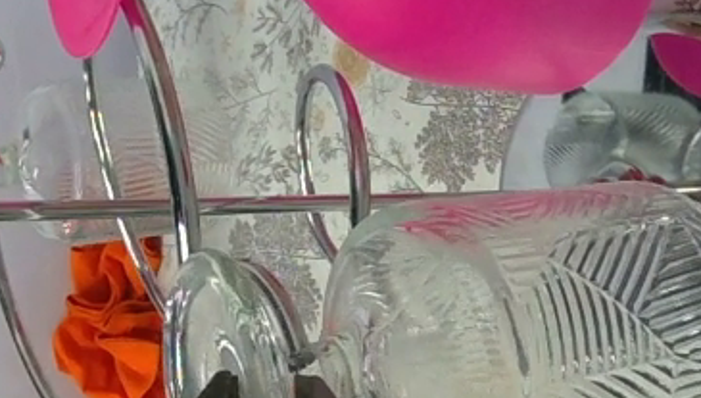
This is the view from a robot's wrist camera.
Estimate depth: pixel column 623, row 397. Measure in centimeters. ~19.3 cm
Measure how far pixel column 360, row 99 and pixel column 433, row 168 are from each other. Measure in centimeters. ~8.2 cm
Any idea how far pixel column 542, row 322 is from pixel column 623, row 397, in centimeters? ~2.8 cm
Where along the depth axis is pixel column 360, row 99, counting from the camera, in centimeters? ~52.8 cm
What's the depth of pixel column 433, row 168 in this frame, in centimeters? ~47.3 cm
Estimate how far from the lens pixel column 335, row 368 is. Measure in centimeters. ~17.0 cm
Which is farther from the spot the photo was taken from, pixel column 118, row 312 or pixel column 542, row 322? pixel column 118, row 312
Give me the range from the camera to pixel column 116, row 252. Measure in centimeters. ~82.5 cm
